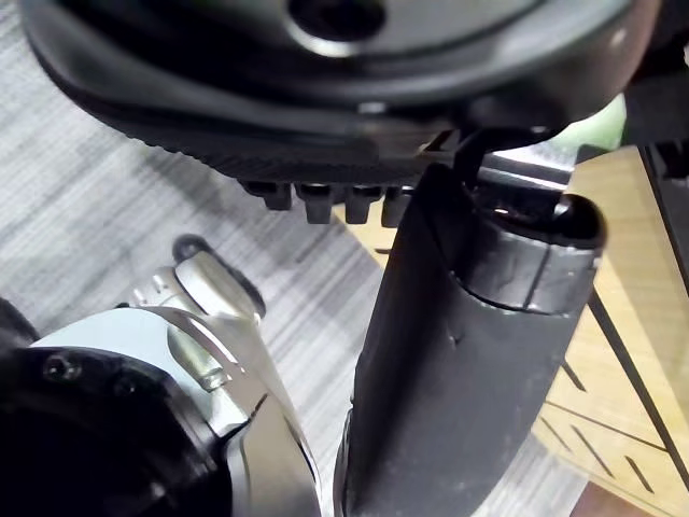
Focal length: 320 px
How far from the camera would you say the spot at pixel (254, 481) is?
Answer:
Roughly 13.4 centimeters.
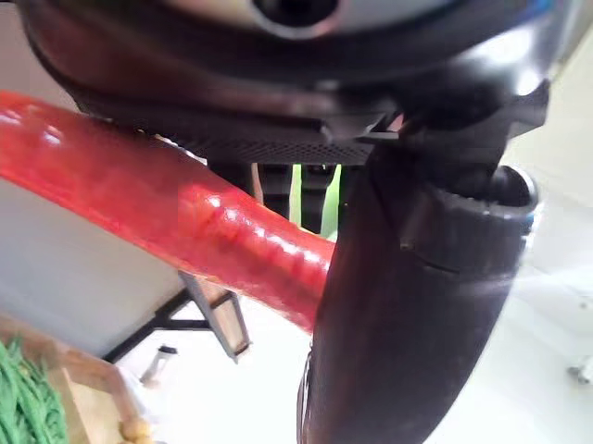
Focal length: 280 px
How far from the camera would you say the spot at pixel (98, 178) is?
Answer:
Roughly 7.1 centimeters.
